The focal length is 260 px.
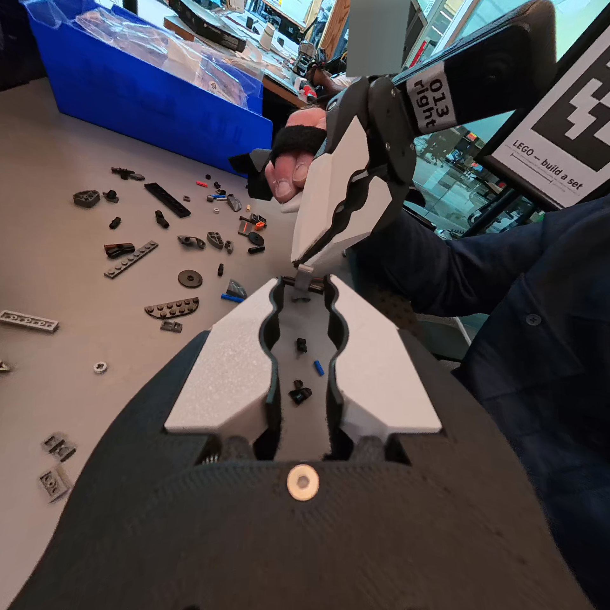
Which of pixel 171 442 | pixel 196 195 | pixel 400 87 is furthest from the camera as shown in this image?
pixel 196 195

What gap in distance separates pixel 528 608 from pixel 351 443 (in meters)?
0.215

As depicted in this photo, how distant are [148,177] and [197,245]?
0.133m

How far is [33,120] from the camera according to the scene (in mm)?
315

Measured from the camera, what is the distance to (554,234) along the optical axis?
0.345 m

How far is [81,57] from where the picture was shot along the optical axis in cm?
30.3

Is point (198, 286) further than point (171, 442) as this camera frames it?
Yes

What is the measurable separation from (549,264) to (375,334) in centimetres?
37.2

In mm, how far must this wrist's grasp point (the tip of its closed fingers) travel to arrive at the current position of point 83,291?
200

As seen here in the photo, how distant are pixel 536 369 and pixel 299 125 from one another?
0.369 metres

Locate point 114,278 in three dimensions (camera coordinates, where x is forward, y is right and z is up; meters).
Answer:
(0.237, -0.176, 0.024)

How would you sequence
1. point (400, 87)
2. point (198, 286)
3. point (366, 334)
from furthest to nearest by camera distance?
point (198, 286), point (400, 87), point (366, 334)

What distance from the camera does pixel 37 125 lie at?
0.313 m

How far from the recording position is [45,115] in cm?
33.2

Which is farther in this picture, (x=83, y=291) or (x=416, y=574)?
(x=83, y=291)

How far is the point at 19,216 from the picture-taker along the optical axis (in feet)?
0.767

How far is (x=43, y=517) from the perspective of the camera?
0.137m

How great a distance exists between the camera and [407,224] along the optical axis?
36.0 centimetres

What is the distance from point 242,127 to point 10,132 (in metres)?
0.267

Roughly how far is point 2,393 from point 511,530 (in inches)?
9.95

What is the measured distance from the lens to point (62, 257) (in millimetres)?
228

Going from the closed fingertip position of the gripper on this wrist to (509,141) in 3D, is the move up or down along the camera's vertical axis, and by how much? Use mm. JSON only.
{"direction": "up", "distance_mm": 340}

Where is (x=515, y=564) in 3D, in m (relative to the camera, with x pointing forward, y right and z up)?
(0.040, 0.033, -0.040)

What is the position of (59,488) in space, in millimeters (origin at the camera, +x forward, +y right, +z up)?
(143, -138, -103)

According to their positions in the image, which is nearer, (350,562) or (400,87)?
(350,562)

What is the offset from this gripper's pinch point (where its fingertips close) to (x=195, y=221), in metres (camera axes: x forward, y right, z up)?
(0.180, -0.143, 0.093)

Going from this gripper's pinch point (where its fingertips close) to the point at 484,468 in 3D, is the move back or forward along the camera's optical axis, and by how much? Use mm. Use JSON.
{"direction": "back", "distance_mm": 97}
